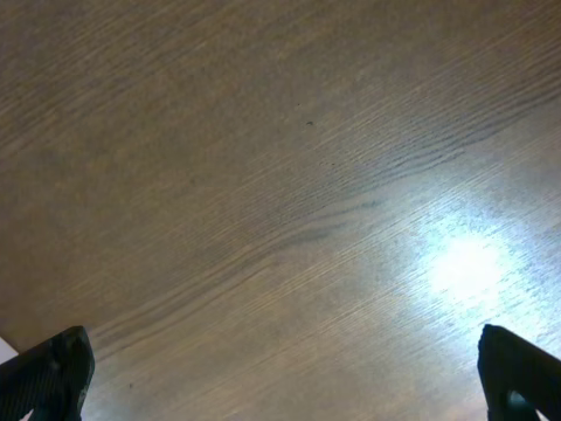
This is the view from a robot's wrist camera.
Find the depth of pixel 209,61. 26.7 cm.
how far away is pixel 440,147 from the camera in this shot 29.8 cm.
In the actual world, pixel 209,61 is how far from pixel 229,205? 10.5 cm.
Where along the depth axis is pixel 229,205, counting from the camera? 29.4 cm.
